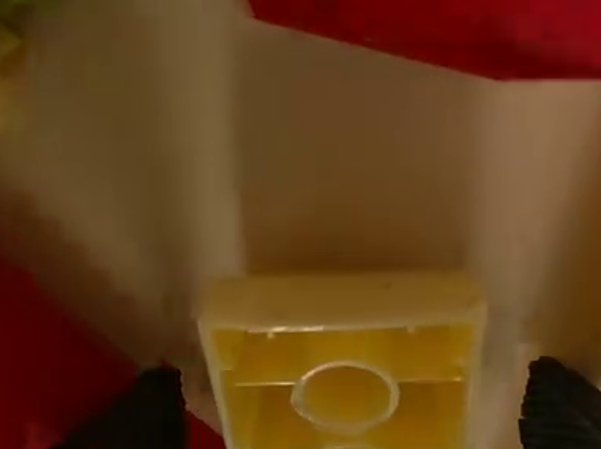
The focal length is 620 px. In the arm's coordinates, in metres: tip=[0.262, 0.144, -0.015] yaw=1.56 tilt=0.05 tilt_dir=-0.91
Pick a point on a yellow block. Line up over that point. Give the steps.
Yellow block: pixel (347, 402)
Spot straight below the gripper: (355, 396)
Offset right in the image ≈ -0.001 m
Offset up in the image ≈ 0.001 m
Image right, in the arm's axes = (cos(yaw), sin(yaw)) = (cos(1.56), sin(1.56)) = (0.011, 1.000)
Image up, in the arm's axes = (-sin(yaw), cos(yaw)) = (-1.000, 0.011)
Move = offset right × image right + offset up × image up = -0.001 × (0.011, 1.000) + 0.001 × (-1.000, 0.011) = (-0.001, -0.001) m
Goal = tip + move = (0.262, 0.144) + (-0.001, -0.001) = (0.261, 0.143) m
Length of the move = √((-0.001)² + (-0.001)²) = 0.001 m
Lined up to begin with (within 0.02 m)? 0.001 < 0.02, so yes
